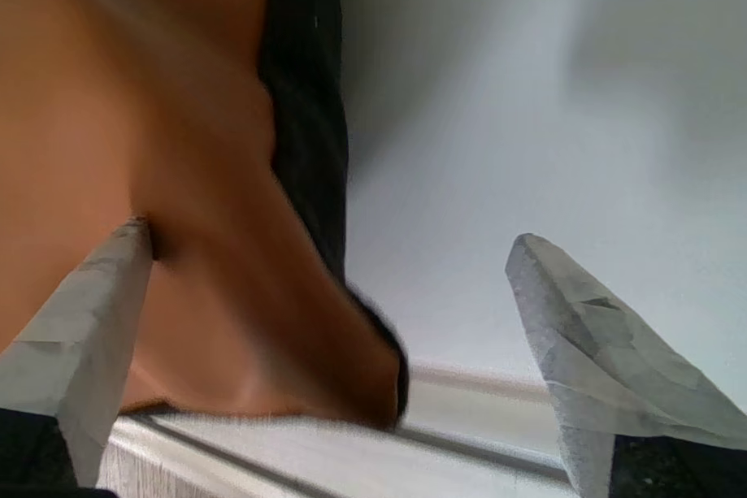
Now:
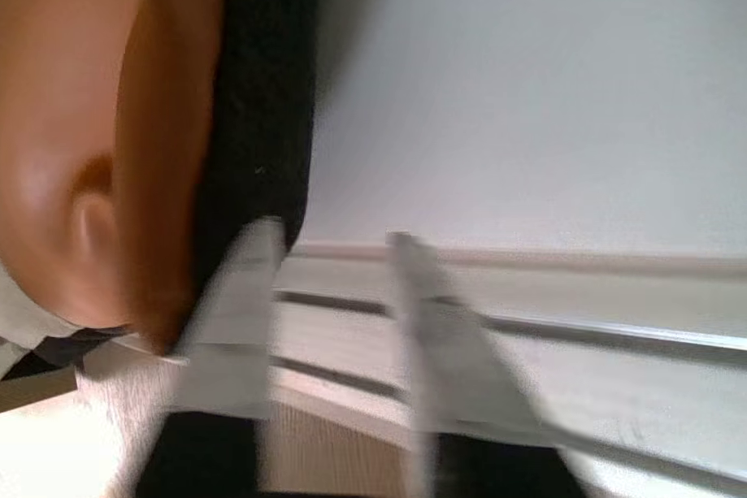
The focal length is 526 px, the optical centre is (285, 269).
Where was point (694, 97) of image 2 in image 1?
[651, 236]
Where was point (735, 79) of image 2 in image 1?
[689, 224]
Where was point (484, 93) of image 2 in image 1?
[445, 206]
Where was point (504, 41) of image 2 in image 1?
[466, 159]
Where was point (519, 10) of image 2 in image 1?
[482, 131]
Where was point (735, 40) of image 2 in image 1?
[688, 186]
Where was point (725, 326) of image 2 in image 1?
hidden
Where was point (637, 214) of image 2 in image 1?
hidden
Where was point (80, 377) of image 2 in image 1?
hidden
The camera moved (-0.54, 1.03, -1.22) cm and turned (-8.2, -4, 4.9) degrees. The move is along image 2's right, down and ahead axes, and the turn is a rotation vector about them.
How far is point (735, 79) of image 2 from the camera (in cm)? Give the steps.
Same point in image 1: (689, 224)
Lens distortion: small
Corrected for the turn = (689, 224) rotated by (8.2, 4, -4.9) degrees = (755, 102)
Disparity in y = 102 − 79 = 23 px
Pixels from centre = 102 − 269 = -167 px
Depth = (focal length × move down − pixels from centre × move ahead) ÷ disparity = (526 × 1.03 − (-167) × (-1.22)) ÷ 23 = (541.78 − 203.74) ÷ 23 = 338.04 ÷ 23 = 14.7 cm
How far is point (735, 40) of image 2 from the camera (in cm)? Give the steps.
Same point in image 1: (688, 186)
Lens distortion: small
Corrected for the turn = (688, 186) rotated by (8.2, 4, -4.9) degrees = (755, 59)
Disparity in x = 755 − 735 = 20 px
Pixels from centre = 755 − 285 = 470 px
Depth = (focal length × move right − pixels from centre × move ahead) ÷ disparity = (526 × (-0.54) − 470 × (-1.22)) ÷ 20 = (-284.04 − (-573.4)) ÷ 20 = 289.36 ÷ 20 = 14.5 cm
